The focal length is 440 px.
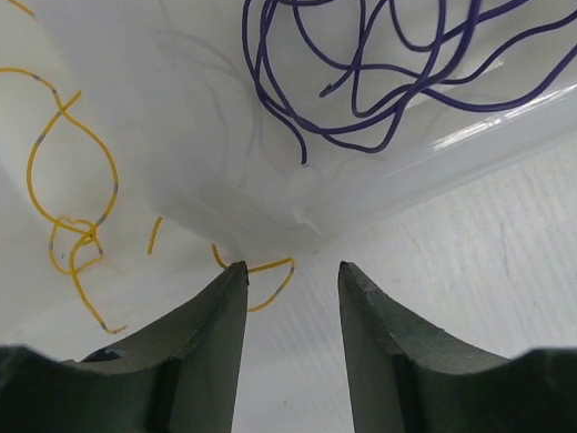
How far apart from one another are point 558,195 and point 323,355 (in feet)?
0.397

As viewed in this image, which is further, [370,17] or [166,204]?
[166,204]

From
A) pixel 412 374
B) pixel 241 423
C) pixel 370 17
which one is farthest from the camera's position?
pixel 241 423

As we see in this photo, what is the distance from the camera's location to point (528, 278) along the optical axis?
17.8 centimetres

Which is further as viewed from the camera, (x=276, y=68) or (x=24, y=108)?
(x=24, y=108)

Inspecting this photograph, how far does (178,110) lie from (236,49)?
0.035m

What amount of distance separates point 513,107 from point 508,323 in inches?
3.60

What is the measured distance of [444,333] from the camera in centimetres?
8.5

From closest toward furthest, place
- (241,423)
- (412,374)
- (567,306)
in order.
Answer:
(412,374) → (567,306) → (241,423)

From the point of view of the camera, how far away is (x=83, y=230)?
201 millimetres

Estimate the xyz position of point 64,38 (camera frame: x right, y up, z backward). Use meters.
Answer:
(-0.089, 0.071, -0.175)

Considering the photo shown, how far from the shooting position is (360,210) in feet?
0.589

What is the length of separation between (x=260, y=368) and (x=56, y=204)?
12.2cm

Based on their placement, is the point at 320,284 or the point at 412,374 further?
the point at 320,284

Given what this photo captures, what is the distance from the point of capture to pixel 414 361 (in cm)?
6.6

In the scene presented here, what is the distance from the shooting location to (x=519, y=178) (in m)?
0.166

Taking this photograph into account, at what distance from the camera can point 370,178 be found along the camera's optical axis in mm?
174

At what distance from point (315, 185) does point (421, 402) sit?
0.132m

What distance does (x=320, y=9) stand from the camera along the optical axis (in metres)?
0.153

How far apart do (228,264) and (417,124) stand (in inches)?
3.93

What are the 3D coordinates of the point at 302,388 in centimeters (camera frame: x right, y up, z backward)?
(0.7, -8.3, -21.0)

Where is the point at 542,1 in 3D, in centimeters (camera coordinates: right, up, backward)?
(8.6, 7.2, -14.4)

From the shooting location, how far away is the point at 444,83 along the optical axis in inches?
6.19
